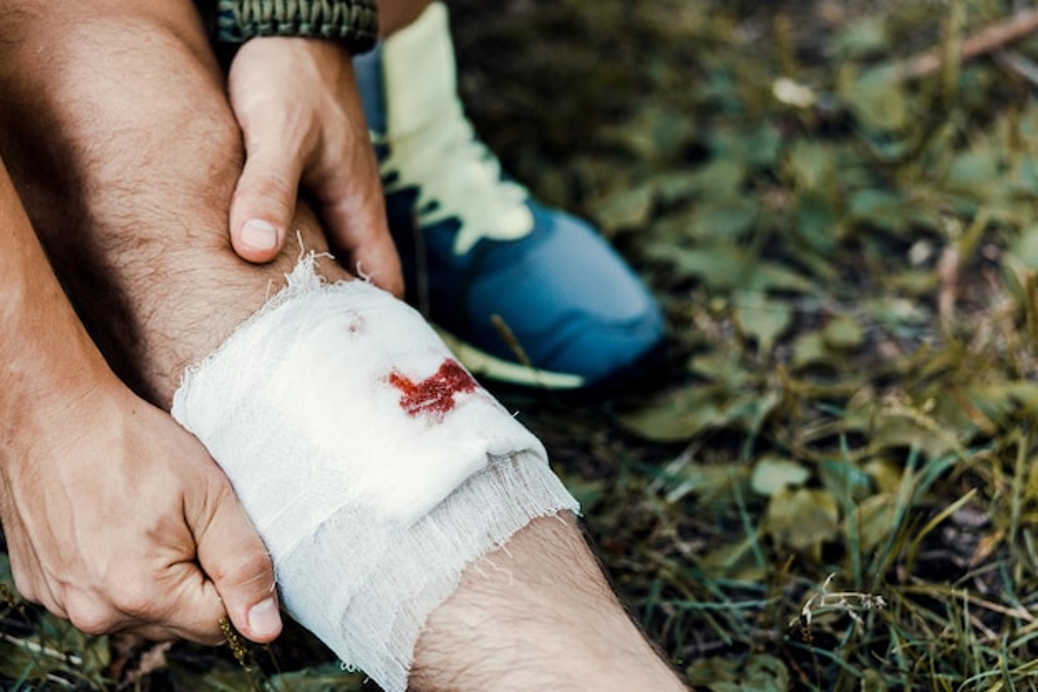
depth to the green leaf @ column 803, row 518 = 4.1 feet
